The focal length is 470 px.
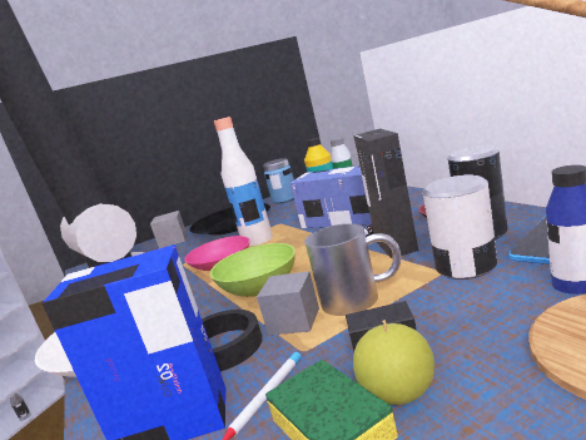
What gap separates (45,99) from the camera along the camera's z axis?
74.8cm

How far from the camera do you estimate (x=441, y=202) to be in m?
0.54

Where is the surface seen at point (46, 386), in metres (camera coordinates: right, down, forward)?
(-1.133, 0.767, 2.189)

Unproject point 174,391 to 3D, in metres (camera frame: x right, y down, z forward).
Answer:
(-0.100, 0.146, 0.400)

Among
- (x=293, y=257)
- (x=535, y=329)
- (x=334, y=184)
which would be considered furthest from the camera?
(x=334, y=184)

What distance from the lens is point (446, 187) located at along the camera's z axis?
1.805ft

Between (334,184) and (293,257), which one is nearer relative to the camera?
(293,257)

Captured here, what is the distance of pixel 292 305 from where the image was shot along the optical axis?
20.81 inches

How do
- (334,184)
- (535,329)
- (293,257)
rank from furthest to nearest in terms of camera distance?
(334,184)
(293,257)
(535,329)

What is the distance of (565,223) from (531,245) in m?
0.14

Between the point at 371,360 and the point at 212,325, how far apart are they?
0.875 ft

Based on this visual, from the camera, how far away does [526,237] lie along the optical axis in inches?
23.87

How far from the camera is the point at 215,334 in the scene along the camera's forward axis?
58.5 cm

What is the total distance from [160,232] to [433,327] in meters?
0.69

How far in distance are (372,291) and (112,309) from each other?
298 millimetres

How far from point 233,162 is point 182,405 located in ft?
1.66

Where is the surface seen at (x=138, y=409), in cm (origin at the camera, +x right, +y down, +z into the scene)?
(-13.1, 16.0, 40.0)

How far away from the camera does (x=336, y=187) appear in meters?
0.83

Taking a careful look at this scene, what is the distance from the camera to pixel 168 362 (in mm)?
393

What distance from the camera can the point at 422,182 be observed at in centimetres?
122.4

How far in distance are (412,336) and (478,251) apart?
21.1 cm
